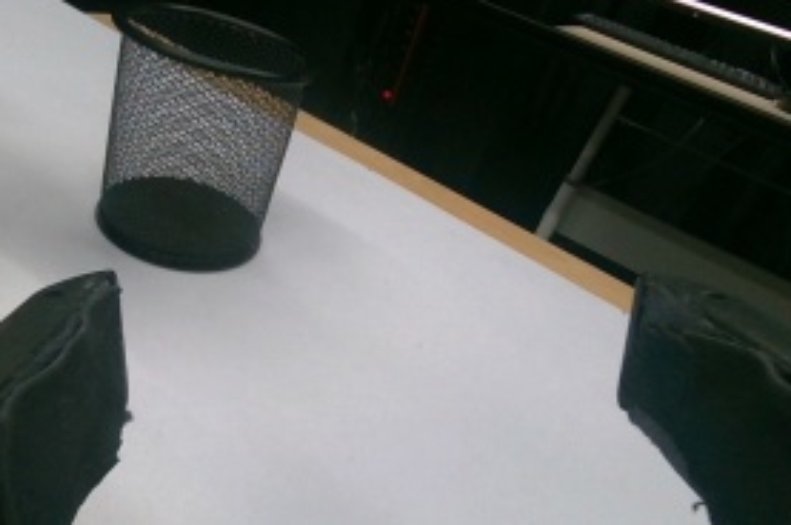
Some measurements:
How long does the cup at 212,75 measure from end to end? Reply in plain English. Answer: Taking its longest dimension, the cup at 212,75 measures about 0.128 m.
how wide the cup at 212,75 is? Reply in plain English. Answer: In reality, the cup at 212,75 is 0.077 m wide.
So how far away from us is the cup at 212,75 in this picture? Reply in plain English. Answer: The distance between the lens and the cup at 212,75 is 0.239 m.
